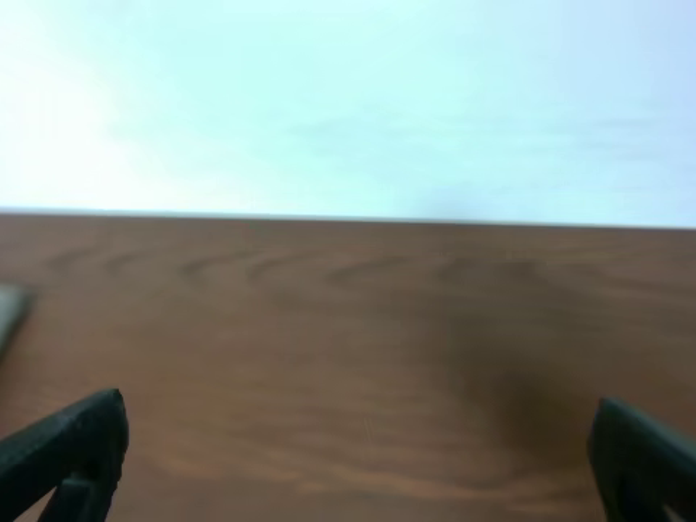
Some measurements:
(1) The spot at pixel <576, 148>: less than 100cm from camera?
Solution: Yes
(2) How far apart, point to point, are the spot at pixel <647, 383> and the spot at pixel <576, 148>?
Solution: ~26.1cm
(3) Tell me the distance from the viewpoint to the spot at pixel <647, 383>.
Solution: ~45.9cm
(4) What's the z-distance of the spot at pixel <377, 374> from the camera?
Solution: ~49.7cm
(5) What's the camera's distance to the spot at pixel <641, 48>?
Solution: ~43.7cm
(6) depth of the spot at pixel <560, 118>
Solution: ~49.9cm
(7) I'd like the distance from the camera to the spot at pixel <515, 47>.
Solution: ~45.2cm
